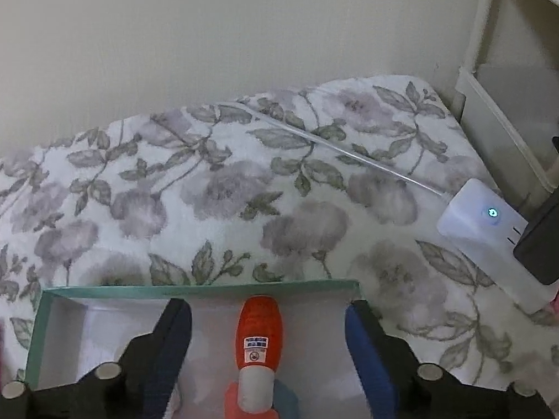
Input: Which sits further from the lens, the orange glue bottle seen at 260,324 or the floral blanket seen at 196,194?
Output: the floral blanket
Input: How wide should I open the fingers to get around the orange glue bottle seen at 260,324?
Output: I'd say 0.025 m.
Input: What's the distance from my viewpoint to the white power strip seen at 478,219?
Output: 0.219 m.
